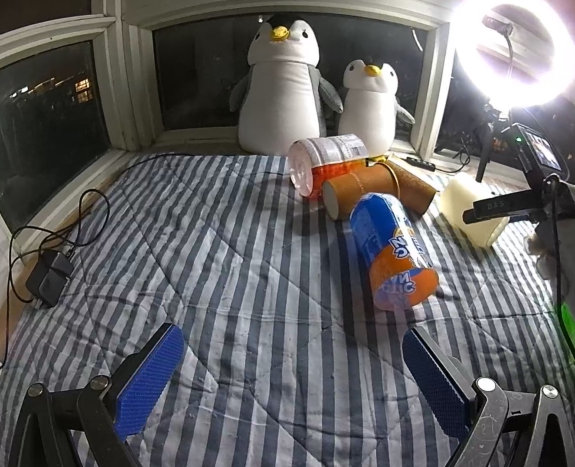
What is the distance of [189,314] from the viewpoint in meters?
0.237

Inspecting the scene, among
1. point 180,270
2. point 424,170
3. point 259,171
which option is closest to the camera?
point 180,270

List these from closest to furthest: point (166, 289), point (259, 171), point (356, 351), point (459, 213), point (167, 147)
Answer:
point (356, 351) → point (166, 289) → point (459, 213) → point (259, 171) → point (167, 147)

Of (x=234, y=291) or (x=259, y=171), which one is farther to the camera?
(x=259, y=171)

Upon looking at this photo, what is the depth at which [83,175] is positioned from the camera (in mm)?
463

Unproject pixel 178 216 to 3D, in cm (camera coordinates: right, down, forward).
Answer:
(-15.2, -2.5, 35.2)

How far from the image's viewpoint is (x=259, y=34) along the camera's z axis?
0.382m

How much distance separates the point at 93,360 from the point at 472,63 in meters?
0.704

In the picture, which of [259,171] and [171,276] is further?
[259,171]

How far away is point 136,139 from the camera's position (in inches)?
22.95

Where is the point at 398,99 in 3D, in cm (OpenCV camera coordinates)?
(25.4, -31.5, 52.8)

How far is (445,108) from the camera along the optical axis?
49.3cm

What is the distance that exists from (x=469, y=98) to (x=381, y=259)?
0.524 meters

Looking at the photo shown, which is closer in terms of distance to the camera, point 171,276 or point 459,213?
point 171,276

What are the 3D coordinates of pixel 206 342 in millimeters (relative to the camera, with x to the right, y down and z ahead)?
(-73, 96, 215)

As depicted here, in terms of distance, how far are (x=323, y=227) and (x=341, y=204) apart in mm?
43

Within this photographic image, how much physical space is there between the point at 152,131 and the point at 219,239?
47.8cm

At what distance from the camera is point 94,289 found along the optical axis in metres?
0.251

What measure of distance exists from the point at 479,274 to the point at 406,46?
1.618 ft

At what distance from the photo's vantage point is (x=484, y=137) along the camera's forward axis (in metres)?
0.434

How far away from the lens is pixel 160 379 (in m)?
0.083

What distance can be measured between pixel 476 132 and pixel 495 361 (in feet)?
1.626

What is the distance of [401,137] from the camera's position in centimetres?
58.7
